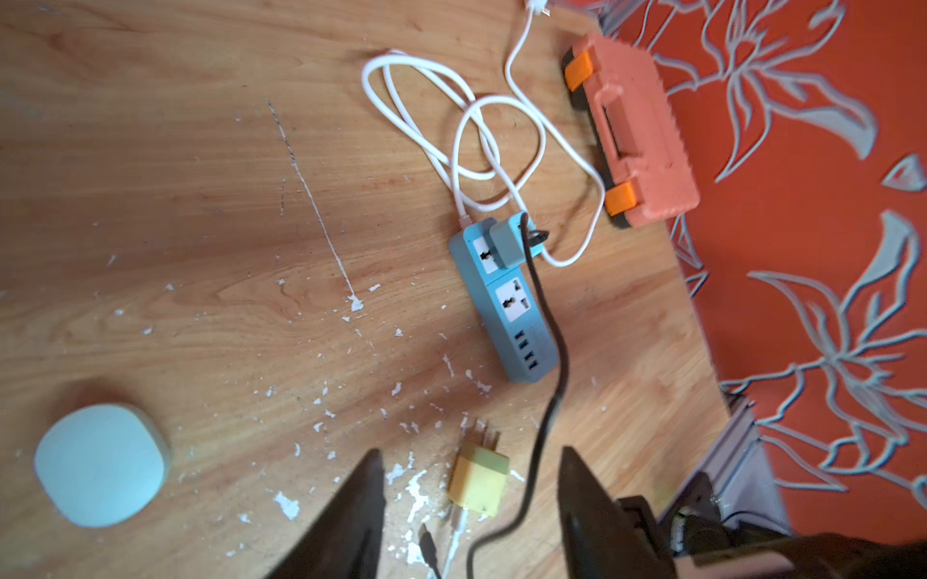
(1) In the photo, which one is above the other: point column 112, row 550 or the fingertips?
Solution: the fingertips
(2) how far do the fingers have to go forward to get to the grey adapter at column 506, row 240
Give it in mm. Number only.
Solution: 215
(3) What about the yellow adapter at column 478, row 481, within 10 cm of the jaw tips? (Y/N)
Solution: N
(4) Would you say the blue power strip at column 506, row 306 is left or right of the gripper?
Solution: right
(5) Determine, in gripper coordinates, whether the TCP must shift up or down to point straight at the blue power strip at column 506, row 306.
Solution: down
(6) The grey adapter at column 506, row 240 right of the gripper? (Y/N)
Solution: Y
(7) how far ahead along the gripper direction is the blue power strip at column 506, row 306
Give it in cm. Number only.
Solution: 21.5
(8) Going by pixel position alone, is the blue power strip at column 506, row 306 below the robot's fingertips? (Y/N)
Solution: N
